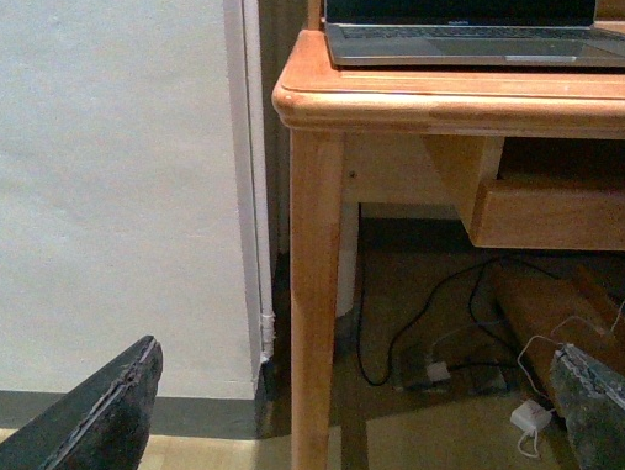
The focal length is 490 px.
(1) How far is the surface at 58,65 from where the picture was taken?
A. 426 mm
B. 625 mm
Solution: B.
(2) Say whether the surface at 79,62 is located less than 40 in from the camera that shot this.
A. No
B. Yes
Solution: B.
